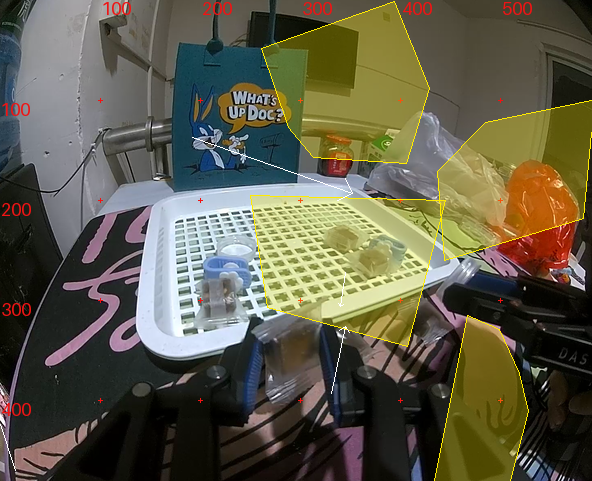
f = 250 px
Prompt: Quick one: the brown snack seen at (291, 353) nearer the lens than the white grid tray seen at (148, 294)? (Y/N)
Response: Y

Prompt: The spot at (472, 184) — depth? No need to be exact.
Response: 41 cm

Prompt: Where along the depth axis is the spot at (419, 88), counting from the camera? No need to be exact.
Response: 173 cm

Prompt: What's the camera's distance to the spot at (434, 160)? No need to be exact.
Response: 42 cm

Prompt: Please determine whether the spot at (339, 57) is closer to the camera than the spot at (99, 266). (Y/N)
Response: N

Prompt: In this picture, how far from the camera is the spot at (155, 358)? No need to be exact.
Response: 15 cm

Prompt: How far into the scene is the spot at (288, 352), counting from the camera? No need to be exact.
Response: 10 cm

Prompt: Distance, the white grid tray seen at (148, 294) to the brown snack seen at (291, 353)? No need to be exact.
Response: 12 cm

